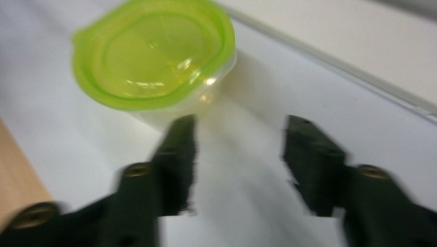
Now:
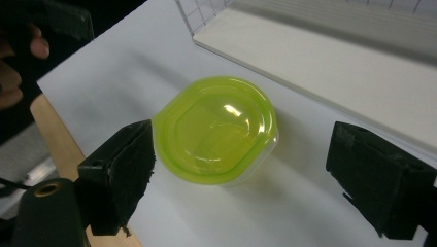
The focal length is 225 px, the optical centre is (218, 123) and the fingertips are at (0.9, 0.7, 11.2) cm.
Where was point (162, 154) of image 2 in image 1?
[80, 76]
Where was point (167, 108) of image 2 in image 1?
[96, 24]
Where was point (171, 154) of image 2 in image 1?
[94, 78]
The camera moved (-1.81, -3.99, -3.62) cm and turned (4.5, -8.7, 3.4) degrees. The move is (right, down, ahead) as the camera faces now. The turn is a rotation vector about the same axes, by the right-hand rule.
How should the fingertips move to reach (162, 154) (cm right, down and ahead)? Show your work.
In image 1: (80, 76)
Lens distortion: small
Corrected for the turn = (80, 76) rotated by (-4.5, 8.7, -3.4) degrees = (123, 104)
Shift in y = 104 - 154 = -50 px
Pixels from centre = 104 - 123 = -19 px
Depth = (focal length * move down - pixels from centre * move ahead) / shift = (225 * (-3.99) - (-19) * (-3.62)) / (-50) = (-897.75 - 68.78) / (-50) = -966.53 / (-50) = 19.3 cm
Right of the camera = (x - centre x) * depth / focal length = (162 - 218) * 19.3 / 225 = -4.8 cm
Down from the camera = (y - centre y) * depth / focal length = (154 - 123) * 19.3 / 225 = 2.7 cm
Offset = (right, down, depth) - fingertips = (-4.8, 2.7, 19.3) - (0.9, 0.7, 11.2) = (-5.7, 2.0, 8.1) cm
Would the fingertips close on that exact spot? no
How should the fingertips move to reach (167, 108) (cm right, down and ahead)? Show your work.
In image 1: (96, 24)
Lens distortion: small
Corrected for the turn = (96, 24) rotated by (-4.5, 8.7, -3.4) degrees = (135, 56)
Shift in y = 56 - 108 = -52 px
Pixels from centre = 56 - 123 = -67 px
Depth = (focal length * move down - pixels from centre * move ahead) / shift = (225 * (-3.99) - (-67) * (-3.62)) / (-52) = (-897.75 - 242.54) / (-52) = -1140.29 / (-52) = 21.9 cm
Right of the camera = (x - centre x) * depth / focal length = (167 - 218) * 21.9 / 225 = -5.0 cm
Down from the camera = (y - centre y) * depth / focal length = (108 - 123) * 21.9 / 225 = -1.5 cm
Offset = (right, down, depth) - fingertips = (-5.0, -1.5, 21.9) - (0.9, 0.7, 11.2) = (-5.9, -2.2, 10.7) cm
Would the fingertips close on that exact spot? no
